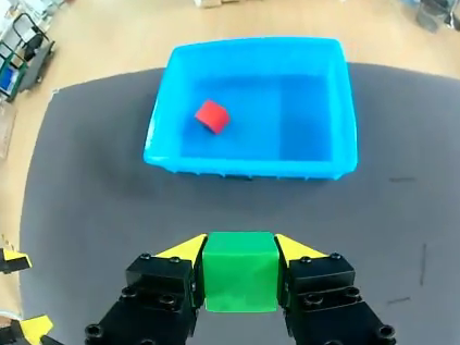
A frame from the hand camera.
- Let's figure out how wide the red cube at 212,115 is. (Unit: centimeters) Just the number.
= 4.0
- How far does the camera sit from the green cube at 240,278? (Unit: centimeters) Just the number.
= 8.9
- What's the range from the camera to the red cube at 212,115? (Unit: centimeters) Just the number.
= 28.7
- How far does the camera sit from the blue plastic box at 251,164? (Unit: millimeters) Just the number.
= 219
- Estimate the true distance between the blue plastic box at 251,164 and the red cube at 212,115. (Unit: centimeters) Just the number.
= 10.2
